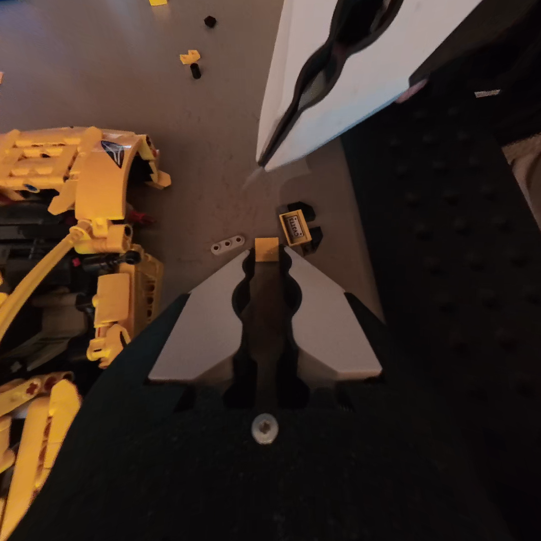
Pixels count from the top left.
Q1. Along the viewing direction, how far away is the surface at (121, 419)?
[A] 2.1 inches [B] 1.3 inches [C] 0.8 inches
A1. [A] 2.1 inches

Q2. The surface at (185, 79) is how far from the surface at (121, 136)?
[A] 9.5 inches [B] 20.3 inches [C] 43.5 inches [D] 4.4 inches
A2. [D] 4.4 inches

Q3. Checking: how far is the surface at (121, 136) from my camera right now?
[A] 5.3 inches [B] 2.2 inches [C] 1.5 inches [D] 3.5 inches
A3. [A] 5.3 inches

